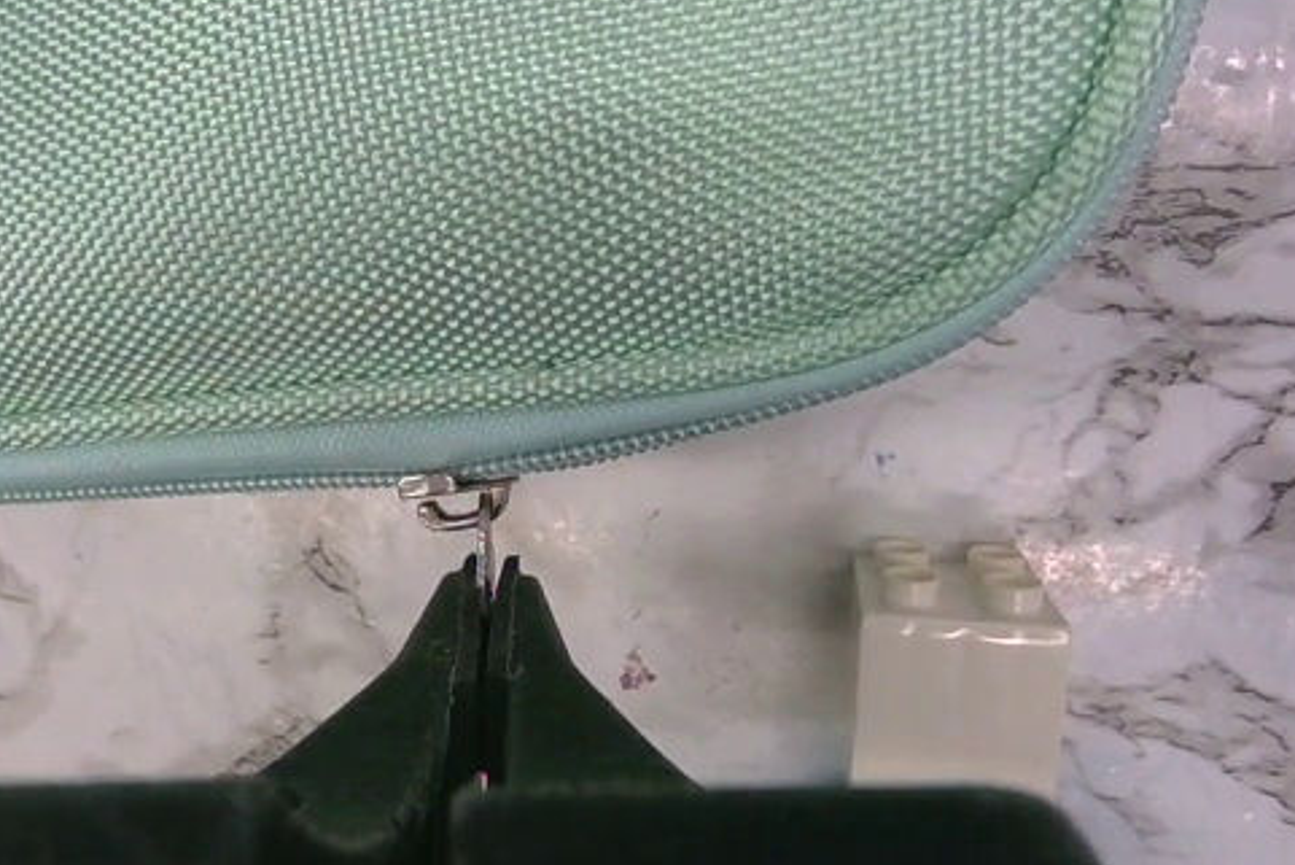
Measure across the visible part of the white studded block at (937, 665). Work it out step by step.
Physical size ~ 3.2 cm
Edge pixels: (857, 661), (1067, 673)
Size in pixels = sqrt((1067 - 857)**2 + (673 - 661)**2) = 210 px
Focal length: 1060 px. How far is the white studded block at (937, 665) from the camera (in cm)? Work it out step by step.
Depth = focal length * physical size / size in pixels = 1060 * 3.2 / 210 = 16.2 cm
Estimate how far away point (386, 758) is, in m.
0.085
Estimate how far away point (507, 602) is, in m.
0.135
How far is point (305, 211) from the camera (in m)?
0.107
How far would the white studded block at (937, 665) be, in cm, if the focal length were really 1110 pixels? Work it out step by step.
Depth = focal length * physical size / size in pixels = 1110 * 3.2 / 210 = 16.9 cm
